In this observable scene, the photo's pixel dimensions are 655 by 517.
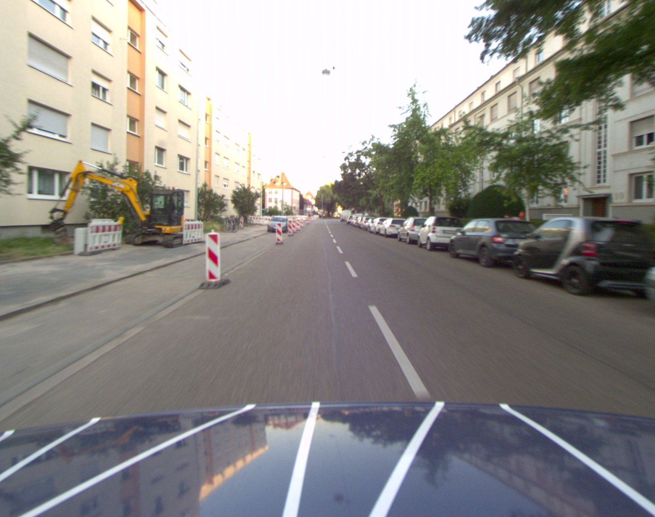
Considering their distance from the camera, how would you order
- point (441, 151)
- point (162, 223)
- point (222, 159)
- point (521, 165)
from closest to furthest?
point (162, 223) < point (521, 165) < point (441, 151) < point (222, 159)

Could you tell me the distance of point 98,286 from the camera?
26.5 feet

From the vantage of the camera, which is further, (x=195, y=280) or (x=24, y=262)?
(x=24, y=262)

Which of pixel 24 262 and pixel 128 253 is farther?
pixel 128 253

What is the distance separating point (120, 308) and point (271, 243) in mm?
15334

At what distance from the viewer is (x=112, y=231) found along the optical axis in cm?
1361

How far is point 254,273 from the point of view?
10843 mm

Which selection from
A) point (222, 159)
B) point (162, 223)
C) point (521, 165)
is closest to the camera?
point (162, 223)

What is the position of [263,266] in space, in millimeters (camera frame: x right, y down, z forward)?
(-2174, 231, 12252)

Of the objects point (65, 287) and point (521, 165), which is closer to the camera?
point (65, 287)

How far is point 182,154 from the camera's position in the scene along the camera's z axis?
28.3m

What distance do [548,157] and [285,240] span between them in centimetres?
1552

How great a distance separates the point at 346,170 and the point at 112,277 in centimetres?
4880

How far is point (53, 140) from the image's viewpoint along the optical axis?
15.6 meters

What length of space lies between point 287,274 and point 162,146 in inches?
785

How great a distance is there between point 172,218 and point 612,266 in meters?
15.1

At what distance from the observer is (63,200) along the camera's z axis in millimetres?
16736

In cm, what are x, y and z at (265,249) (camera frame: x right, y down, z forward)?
(-307, -48, 1785)

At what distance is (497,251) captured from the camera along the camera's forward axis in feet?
34.3

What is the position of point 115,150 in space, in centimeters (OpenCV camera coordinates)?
(-1209, -613, 1994)

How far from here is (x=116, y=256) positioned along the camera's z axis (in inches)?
517

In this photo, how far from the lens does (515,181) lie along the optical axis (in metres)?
16.9

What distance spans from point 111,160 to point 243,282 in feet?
51.3
